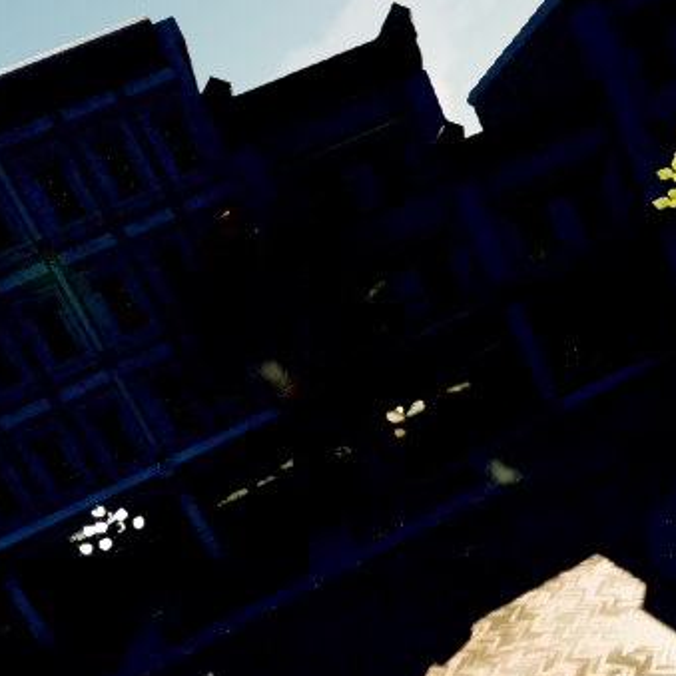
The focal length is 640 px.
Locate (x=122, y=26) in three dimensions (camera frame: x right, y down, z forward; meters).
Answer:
(-5.02, -7.26, 17.25)

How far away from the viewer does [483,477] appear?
1588 centimetres

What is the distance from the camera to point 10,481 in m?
17.2

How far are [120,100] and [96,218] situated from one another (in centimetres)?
291

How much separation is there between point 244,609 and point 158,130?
1216 cm

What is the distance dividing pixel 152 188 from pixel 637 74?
13.7m

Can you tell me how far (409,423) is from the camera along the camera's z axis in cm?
1786

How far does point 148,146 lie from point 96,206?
78.3 inches

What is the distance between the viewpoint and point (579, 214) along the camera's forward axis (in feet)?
60.8

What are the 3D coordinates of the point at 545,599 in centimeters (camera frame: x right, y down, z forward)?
(336, 423, 953)

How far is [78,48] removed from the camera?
16833 millimetres

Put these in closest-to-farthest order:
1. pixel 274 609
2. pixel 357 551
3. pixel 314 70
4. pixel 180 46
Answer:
1. pixel 274 609
2. pixel 357 551
3. pixel 314 70
4. pixel 180 46

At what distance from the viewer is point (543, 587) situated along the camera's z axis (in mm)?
9896

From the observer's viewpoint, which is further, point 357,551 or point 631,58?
point 631,58

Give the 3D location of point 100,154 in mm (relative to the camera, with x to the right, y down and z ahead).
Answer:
(-5818, -4415, 17612)

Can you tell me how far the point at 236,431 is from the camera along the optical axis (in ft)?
57.3

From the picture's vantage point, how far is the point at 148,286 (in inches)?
688

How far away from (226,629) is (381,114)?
44.4 feet

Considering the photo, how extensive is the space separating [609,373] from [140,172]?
47.6 feet

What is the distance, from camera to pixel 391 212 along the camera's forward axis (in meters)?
17.9

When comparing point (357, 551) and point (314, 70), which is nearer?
point (357, 551)

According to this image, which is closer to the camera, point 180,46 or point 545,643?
point 545,643

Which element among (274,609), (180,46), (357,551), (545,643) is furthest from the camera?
(180,46)
